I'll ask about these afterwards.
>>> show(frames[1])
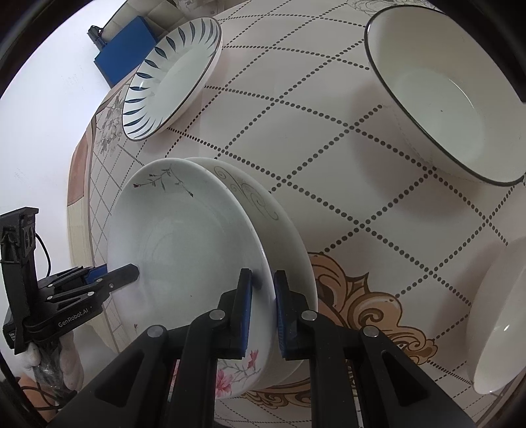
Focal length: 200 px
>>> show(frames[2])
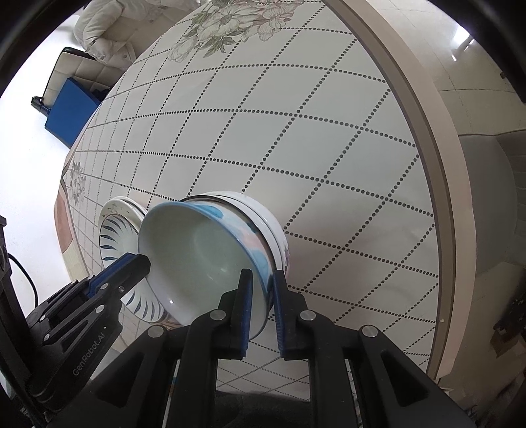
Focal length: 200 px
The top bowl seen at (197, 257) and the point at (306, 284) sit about 11.2 centimetres from each other.
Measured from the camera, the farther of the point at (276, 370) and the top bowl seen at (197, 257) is the point at (276, 370).
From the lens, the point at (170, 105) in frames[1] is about 19.4 centimetres away.
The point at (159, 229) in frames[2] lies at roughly 14.5 centimetres from the camera.
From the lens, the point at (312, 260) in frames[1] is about 13.4 centimetres away.
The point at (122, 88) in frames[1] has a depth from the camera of 27.1 centimetres.
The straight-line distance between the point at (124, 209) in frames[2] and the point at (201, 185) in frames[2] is 11.2 centimetres.
